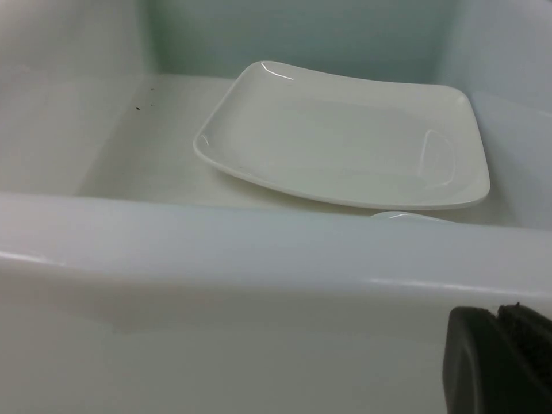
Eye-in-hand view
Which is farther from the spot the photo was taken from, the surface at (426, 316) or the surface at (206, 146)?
surface at (206, 146)
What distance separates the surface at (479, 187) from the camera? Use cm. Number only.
41.2
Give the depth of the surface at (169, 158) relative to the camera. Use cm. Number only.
44.6
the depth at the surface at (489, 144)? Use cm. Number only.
45.8
